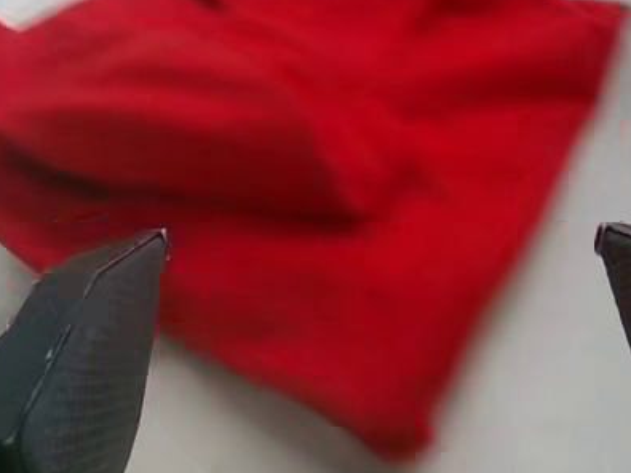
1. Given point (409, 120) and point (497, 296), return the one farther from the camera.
point (409, 120)
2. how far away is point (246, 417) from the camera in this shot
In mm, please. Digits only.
141
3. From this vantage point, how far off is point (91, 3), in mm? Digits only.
249
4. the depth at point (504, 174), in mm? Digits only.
186
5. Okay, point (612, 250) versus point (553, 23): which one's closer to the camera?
point (612, 250)
